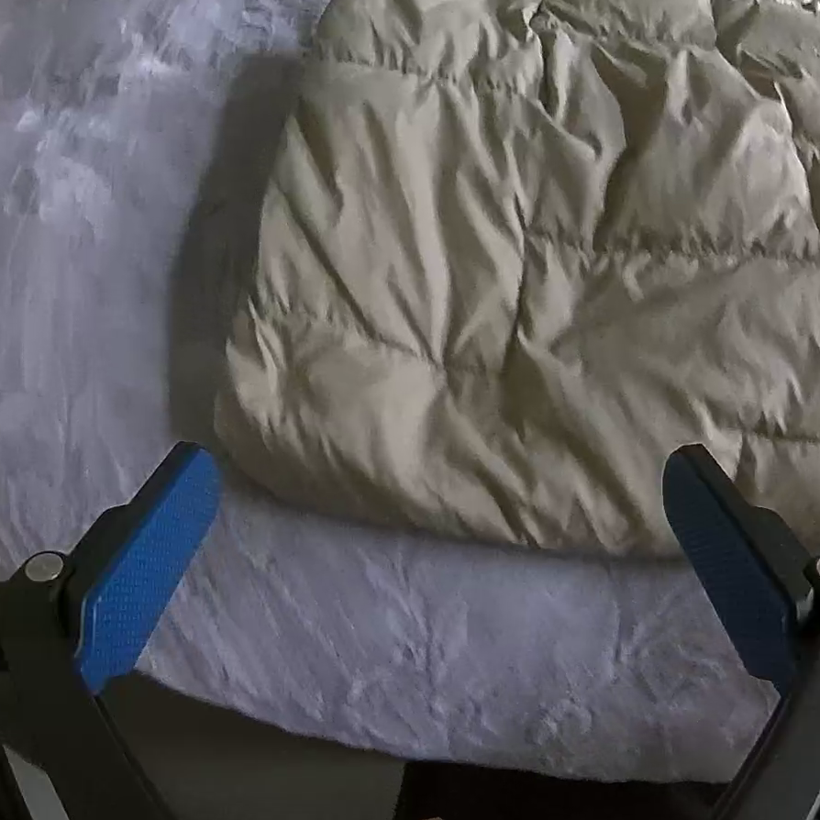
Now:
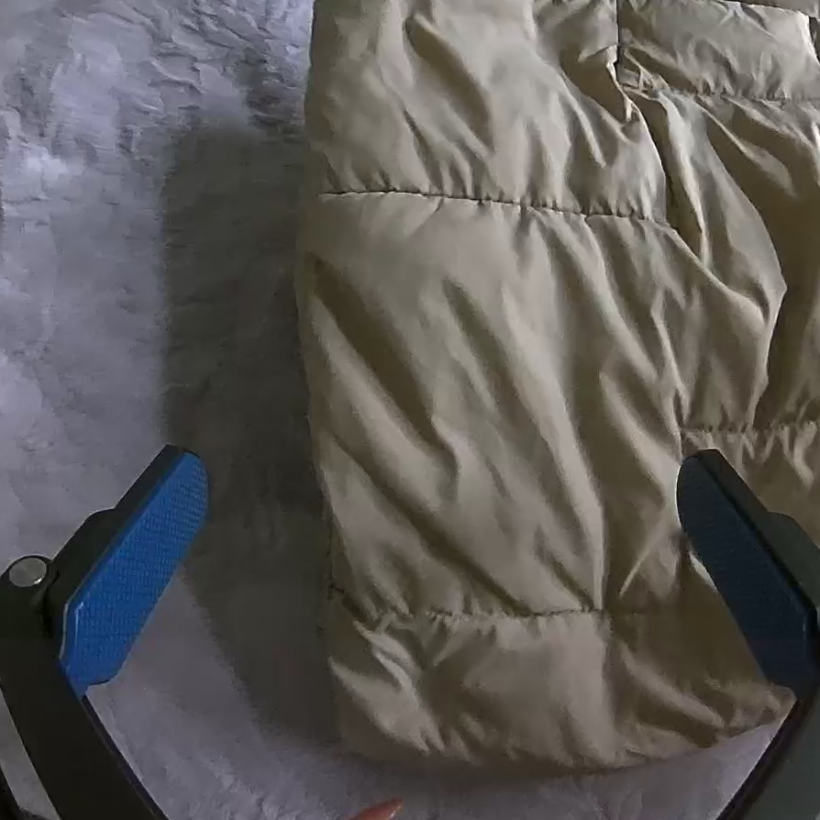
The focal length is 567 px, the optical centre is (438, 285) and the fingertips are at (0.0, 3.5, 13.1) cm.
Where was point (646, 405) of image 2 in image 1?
[490, 200]
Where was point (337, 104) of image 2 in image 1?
[334, 18]
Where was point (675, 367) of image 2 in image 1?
[517, 179]
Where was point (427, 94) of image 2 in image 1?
[389, 15]
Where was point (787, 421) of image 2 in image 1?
[622, 246]
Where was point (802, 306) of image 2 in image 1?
[635, 155]
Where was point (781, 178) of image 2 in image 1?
[638, 77]
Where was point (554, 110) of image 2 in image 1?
[471, 30]
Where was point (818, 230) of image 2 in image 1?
[658, 107]
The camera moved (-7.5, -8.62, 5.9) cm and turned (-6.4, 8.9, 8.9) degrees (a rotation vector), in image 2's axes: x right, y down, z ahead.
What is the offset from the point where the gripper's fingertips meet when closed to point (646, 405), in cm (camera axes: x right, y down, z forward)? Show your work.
Match in image 1: (490, 200)
Lens distortion: small
With the camera's turn undone = (490, 200) rotated by (6.4, -8.9, -8.9) degrees = (383, 134)
Disparity in y = 134 - 405 = -271 px
Pixels from centre = 134 - 285 = -151 px
Depth = (focal length · move down - pixels from centre · move ahead) / disparity = (567 · (-8.62) - (-151) · 5.9) / (-271) = (-4887.54 - (-890.9)) / (-271) = -3996.64 / (-271) = 14.7 cm
Right of the camera ≈ 5.8 cm
Down from the camera ≈ 3.3 cm
From the fingertips = (right, down, depth) - fingertips = (5.8, 3.3, 14.7) - (0.0, 3.5, 13.1) = (5.8, -0.2, 1.6) cm
If I closed now, would that point be between the fingertips? no
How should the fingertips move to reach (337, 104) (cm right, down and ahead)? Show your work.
Match in image 1: (334, 18)
Lens distortion: too large to triangulate
Depth ≈ 15.2 cm
Right of the camera ≈ -2.9 cm
Down from the camera ≈ -5.1 cm
From the fingertips = (right, down, depth) - fingertips = (-2.9, -5.1, 15.2) - (0.0, 3.5, 13.1) = (-2.9, -8.6, 2.1) cm
If I closed now, would that point be between the fingertips? no
